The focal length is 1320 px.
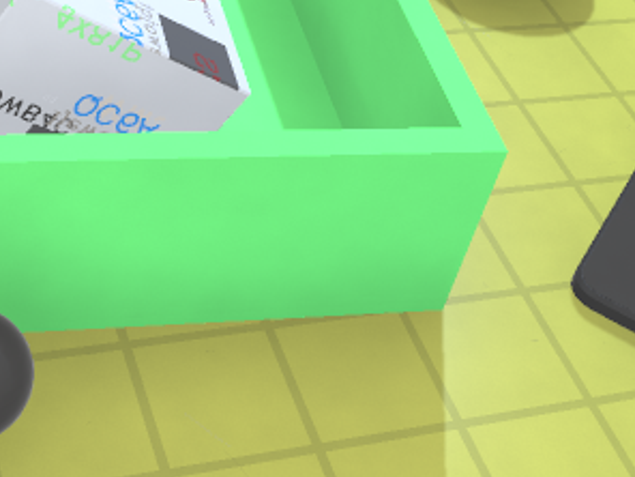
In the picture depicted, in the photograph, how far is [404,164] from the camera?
1.344 ft

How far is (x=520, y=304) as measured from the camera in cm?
48.0

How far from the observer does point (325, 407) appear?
16.86 inches

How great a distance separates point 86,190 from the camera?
1.255ft
